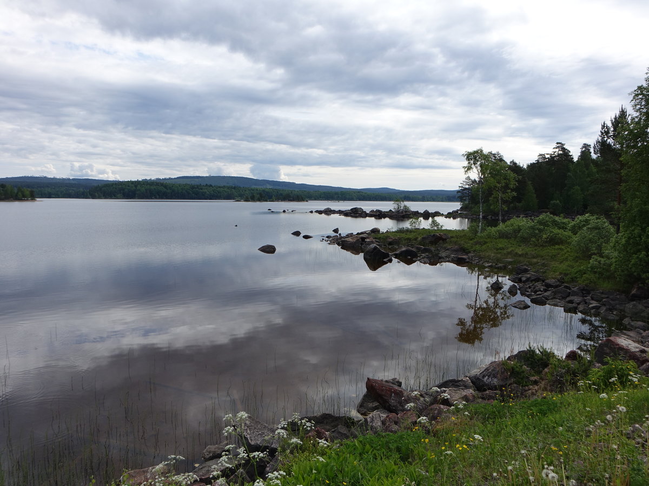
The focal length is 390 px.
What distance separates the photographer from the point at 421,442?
8.04m

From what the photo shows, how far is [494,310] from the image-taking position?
86.8 feet

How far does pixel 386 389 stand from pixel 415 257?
3797 cm

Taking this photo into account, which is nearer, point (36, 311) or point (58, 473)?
point (58, 473)

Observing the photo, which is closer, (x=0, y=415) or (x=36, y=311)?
(x=0, y=415)

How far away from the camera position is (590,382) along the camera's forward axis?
36.2 feet

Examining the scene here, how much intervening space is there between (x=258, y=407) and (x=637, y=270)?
2567cm

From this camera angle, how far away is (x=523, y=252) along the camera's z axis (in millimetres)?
42812

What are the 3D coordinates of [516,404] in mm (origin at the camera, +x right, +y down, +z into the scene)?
(5142, 4329, 10336)

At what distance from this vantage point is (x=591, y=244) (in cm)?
3441

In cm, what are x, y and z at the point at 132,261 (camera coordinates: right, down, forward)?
(-2150, 203, 4309)

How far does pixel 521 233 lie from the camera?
47.3 meters

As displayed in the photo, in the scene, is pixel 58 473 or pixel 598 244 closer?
pixel 58 473

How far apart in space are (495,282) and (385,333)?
17115 millimetres

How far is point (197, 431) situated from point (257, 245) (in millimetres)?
47197

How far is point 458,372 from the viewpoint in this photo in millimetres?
16672

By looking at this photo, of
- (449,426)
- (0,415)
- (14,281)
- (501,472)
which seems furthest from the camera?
(14,281)

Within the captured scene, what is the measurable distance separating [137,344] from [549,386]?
18.1 m

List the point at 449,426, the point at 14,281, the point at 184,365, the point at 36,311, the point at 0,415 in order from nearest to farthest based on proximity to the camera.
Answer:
1. the point at 449,426
2. the point at 0,415
3. the point at 184,365
4. the point at 36,311
5. the point at 14,281

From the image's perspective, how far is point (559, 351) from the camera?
61.9 ft

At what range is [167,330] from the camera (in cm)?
2148

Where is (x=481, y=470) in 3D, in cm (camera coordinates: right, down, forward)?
(265, 384, 650)

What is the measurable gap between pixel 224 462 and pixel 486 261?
140 ft
